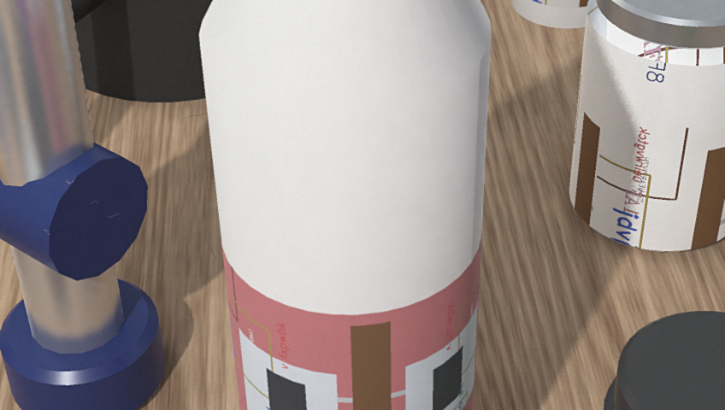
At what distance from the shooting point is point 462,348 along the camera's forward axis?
0.458 m

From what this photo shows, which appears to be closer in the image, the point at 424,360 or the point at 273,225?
the point at 273,225

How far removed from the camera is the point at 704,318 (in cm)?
41.9

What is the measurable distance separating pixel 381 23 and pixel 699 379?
14.2cm

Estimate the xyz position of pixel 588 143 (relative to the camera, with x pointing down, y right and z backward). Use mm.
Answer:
(-30, 111, -662)

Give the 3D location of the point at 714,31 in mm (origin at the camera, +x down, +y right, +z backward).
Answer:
(-77, 155, -594)

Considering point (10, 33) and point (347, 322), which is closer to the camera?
point (347, 322)

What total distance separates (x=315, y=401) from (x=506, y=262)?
0.246 metres

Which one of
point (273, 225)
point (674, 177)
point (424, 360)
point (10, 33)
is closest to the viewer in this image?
point (273, 225)

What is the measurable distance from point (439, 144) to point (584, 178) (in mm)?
298

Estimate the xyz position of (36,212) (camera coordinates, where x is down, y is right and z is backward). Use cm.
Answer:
(0.3, -12.6, -51.8)

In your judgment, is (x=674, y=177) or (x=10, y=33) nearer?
(x=10, y=33)

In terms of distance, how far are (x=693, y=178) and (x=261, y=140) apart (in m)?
0.315

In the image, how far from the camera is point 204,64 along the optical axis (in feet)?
1.306

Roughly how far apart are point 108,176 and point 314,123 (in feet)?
0.581

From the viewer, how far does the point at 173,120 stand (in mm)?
776

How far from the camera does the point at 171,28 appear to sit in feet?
2.490

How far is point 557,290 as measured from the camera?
65.7 cm

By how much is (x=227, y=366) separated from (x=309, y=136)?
0.863ft

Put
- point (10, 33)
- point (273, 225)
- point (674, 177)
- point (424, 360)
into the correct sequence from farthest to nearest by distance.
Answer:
1. point (674, 177)
2. point (10, 33)
3. point (424, 360)
4. point (273, 225)

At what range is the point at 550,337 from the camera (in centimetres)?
63.1

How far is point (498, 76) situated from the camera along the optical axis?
80.6cm

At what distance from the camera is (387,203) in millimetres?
395
